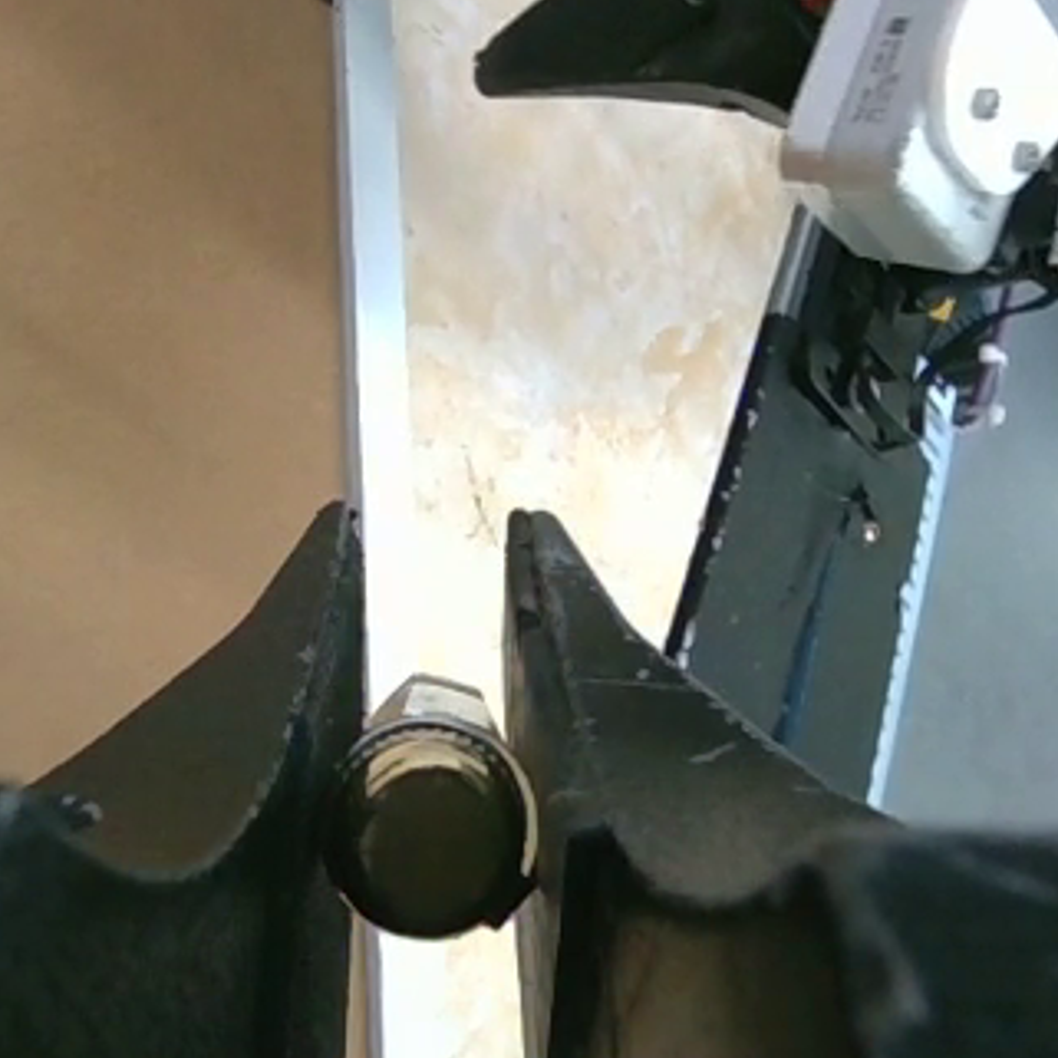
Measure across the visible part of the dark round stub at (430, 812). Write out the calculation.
Actual size ≈ 1.5 cm
Edges: (430, 726), (430, 937)
Apparent size = 937 − 726 = 211 px
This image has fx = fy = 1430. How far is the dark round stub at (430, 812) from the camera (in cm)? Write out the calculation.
Depth = focal length × actual size / apparent size = 1430 × 1.5 / 211 = 10.2 cm
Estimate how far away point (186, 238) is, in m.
0.340
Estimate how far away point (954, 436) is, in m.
0.630
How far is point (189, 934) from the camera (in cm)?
6.2
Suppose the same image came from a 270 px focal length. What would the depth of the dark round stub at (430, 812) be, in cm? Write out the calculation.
Depth = focal length × actual size / apparent size = 270 × 1.5 / 211 = 1.9 cm
